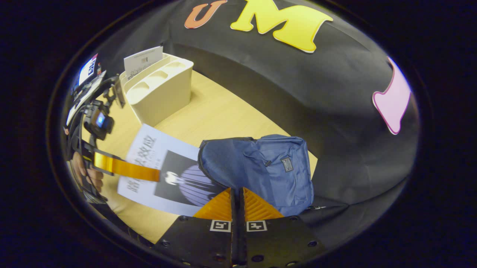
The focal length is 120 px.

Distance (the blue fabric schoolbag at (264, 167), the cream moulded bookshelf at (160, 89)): 14 inches
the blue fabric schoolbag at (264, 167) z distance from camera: 12 inches
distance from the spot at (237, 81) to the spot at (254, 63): 5 inches
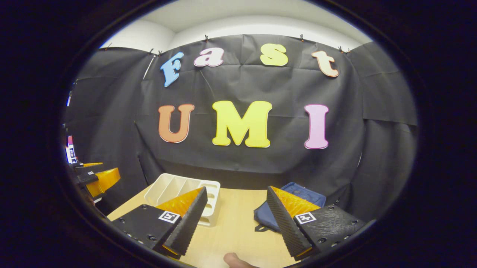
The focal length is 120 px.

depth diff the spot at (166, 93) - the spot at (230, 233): 15 inches
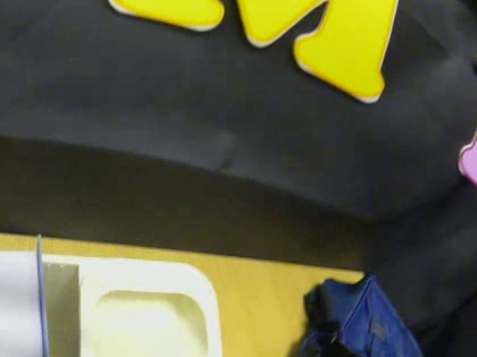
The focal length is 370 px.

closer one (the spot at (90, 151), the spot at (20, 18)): The spot at (20, 18)
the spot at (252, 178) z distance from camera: 17 inches
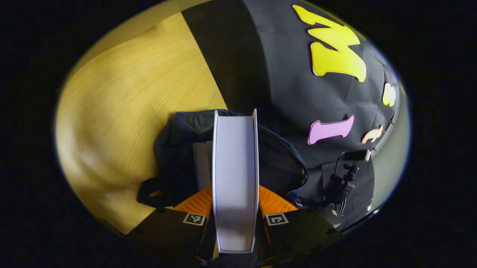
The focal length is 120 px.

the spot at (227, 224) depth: 3 inches
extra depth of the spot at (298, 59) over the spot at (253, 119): 5 inches
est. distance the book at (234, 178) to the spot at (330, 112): 20 inches
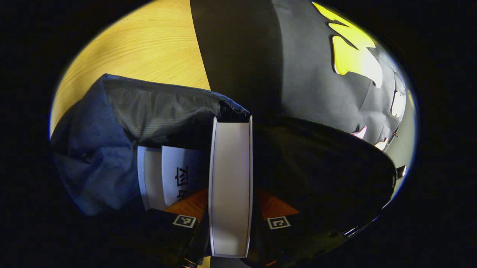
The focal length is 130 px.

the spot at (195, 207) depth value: 3 inches
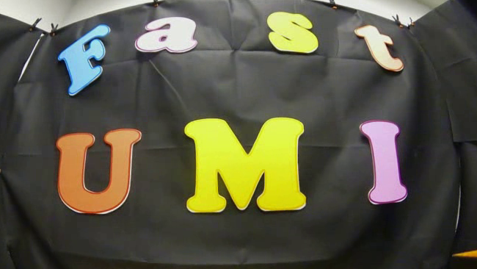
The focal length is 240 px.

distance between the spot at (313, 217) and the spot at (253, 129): 13 inches
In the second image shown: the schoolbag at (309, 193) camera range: 22 inches
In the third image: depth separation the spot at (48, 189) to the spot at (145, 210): 3 inches
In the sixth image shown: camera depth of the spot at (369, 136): 24 inches
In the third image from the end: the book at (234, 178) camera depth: 4 inches
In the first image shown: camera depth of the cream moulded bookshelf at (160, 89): 9 inches
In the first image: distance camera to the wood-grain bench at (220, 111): 17 inches
